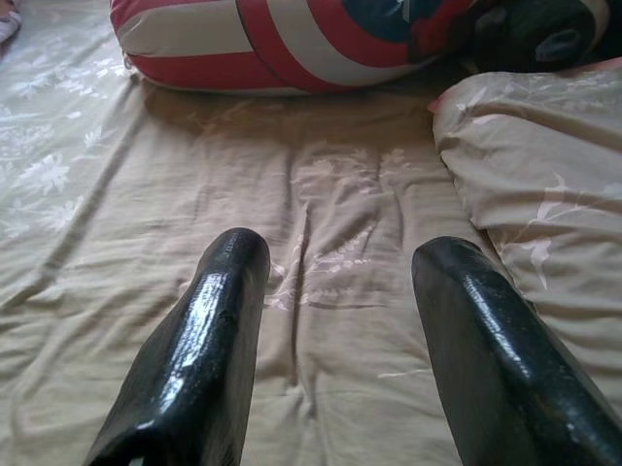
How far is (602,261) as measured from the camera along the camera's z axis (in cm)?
34.4

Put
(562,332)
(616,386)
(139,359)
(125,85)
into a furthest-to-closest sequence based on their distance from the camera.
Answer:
(125,85) > (562,332) > (616,386) > (139,359)

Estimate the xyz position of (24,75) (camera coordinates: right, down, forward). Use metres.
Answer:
(-0.575, -0.317, 0.780)

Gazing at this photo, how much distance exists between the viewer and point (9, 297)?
444 mm

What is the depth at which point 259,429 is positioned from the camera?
0.350 m

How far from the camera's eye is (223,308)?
6.6cm

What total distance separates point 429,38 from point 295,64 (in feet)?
0.727

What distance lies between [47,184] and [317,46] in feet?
1.497

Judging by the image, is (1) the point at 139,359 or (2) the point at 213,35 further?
(2) the point at 213,35

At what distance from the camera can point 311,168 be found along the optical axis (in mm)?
597

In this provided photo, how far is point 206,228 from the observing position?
1.690 feet

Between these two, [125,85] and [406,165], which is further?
[125,85]

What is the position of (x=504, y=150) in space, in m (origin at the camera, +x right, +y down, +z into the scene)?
(0.231, -0.098, 0.465)

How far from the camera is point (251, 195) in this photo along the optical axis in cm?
55.8

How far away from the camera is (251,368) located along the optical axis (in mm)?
81

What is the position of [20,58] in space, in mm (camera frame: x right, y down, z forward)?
(-615, -369, 823)

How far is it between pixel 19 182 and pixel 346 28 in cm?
54.0

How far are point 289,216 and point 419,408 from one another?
28.4 cm

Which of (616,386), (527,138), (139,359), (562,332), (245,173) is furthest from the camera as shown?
(245,173)

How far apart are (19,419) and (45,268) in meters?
0.178

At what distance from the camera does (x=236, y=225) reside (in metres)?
0.521

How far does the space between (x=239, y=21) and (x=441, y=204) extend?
16.15 inches
